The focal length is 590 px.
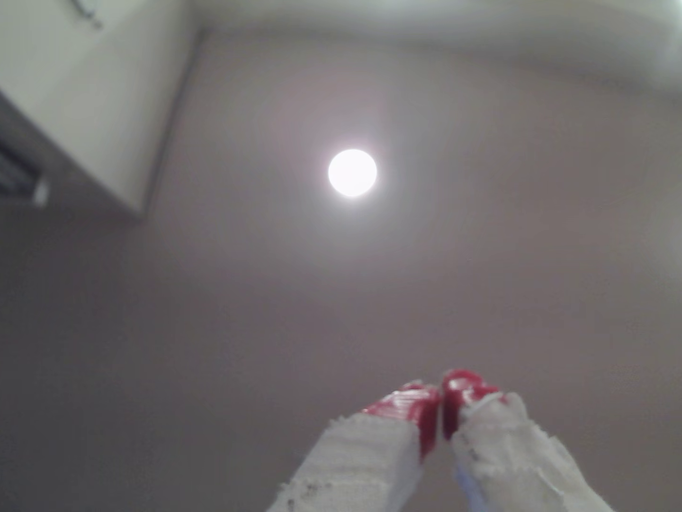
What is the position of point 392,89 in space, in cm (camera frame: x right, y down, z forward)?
(7.7, -25.8, 87.2)

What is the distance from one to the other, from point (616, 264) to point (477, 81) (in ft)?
1.18

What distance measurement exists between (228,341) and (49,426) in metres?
0.36

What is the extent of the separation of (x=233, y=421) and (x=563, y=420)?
466 millimetres

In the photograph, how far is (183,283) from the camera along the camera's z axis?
2.703ft

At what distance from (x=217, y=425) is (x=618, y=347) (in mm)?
592

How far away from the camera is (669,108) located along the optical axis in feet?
2.80

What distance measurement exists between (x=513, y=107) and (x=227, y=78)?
45.8cm

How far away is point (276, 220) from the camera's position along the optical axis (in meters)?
0.84

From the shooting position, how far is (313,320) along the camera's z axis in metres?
0.80

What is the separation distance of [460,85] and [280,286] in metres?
0.41

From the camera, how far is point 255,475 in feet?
2.50

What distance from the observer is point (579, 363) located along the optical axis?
2.529 feet

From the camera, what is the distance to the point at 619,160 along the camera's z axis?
0.83 metres

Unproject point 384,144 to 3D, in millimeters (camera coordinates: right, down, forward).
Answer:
(63, -166, 854)

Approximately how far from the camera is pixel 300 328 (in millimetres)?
802

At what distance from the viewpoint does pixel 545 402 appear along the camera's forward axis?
29.91 inches

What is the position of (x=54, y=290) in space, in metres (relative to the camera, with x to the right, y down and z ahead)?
(-0.471, 0.053, 0.835)
